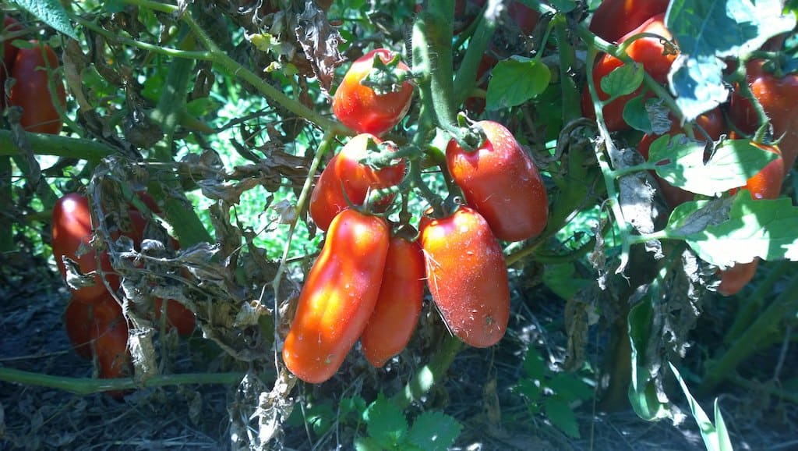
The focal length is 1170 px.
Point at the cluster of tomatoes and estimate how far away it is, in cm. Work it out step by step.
Pixel: (404, 255)
Edge pixels: (326, 380), (476, 123)
Size in pixels = sqrt((476 - 326)**2 + (380 - 123)**2) = 298 px
Physical size ~ 15.8 cm
Distance from the camera = focal length * physical size / size in pixels = 1170 * 15.8 / 298 = 62.0 cm
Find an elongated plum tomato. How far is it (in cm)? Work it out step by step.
Pixel: (337, 296)
Edge pixels: (303, 380), (368, 217)
Size in pixels = sqrt((368 - 303)**2 + (380 - 217)**2) = 175 px
Physical size ~ 9.2 cm
Distance from the camera = focal length * physical size / size in pixels = 1170 * 9.2 / 175 = 61.5 cm
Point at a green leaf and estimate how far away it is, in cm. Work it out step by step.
Pixel: (709, 172)
Edge pixels: (649, 160), (775, 158)
Size in pixels = sqrt((775 - 649)**2 + (160 - 158)**2) = 126 px
Physical size ~ 6.6 cm
Distance from the camera = focal length * physical size / size in pixels = 1170 * 6.6 / 126 = 61.3 cm
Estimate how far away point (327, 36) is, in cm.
66.3
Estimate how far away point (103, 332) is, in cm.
80.3
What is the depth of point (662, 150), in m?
0.621
